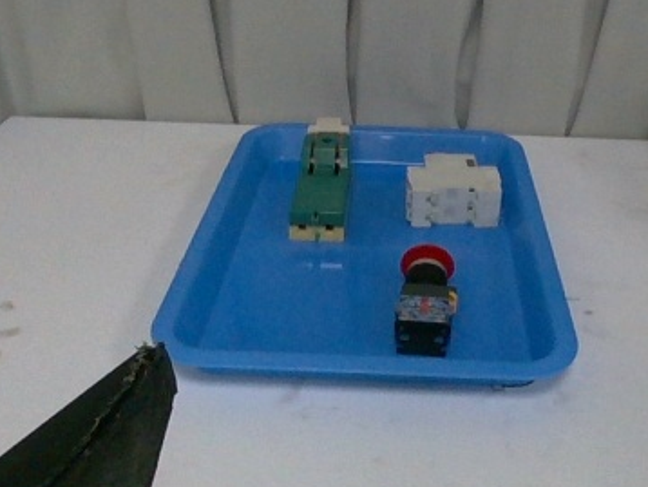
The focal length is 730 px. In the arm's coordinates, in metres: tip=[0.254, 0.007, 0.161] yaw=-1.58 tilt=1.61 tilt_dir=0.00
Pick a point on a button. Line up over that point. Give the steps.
Button: pixel (426, 296)
Spot straight below the gripper: below the image
Error right in the image ≈ 0.022 m
Error up in the image ≈ 0.306 m
Image right, in the arm's axes = (cos(yaw), sin(yaw)) = (cos(-1.58), sin(-1.58)) = (-0.009, -1.000)
Image up, in the arm's axes = (-sin(yaw), cos(yaw)) = (1.000, -0.009)
Move = error right · image right + error up · image up = 0.022 · (-0.009, -1.000) + 0.306 · (1.000, -0.009) = (0.306, -0.025) m
Goal = tip + move = (0.254, 0.007) + (0.306, -0.025) = (0.560, -0.018) m
Length of the move = √(0.306² + (-0.025)²) = 0.307 m
Lined up before moving (within 0.02 m)? 0.307 ≥ 0.02, so no
